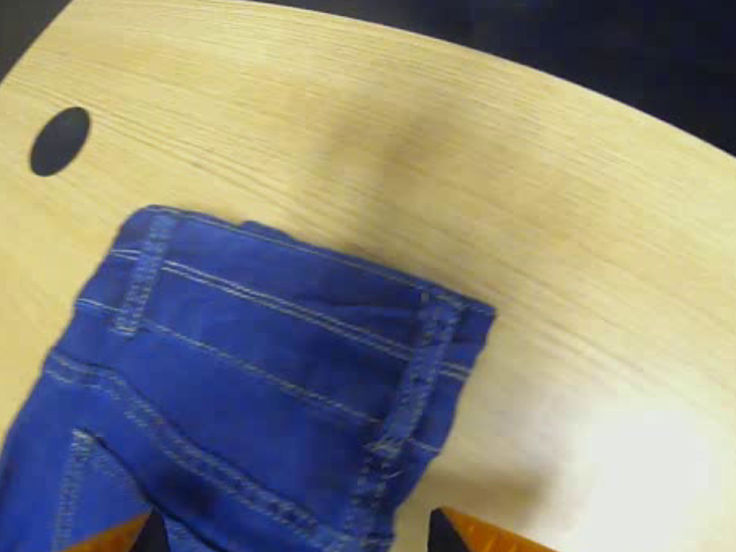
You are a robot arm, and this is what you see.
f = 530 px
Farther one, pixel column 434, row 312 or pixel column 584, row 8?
It would be pixel column 584, row 8.
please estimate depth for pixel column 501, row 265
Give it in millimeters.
Pixel column 501, row 265 sits about 204 mm away.
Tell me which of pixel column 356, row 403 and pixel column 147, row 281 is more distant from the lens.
Pixel column 147, row 281 is deeper.
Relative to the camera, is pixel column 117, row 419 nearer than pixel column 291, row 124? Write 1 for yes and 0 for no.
1
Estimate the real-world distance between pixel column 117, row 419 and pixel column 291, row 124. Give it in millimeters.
My estimate is 180 mm.
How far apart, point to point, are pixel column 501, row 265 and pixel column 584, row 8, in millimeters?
roughly 598 mm
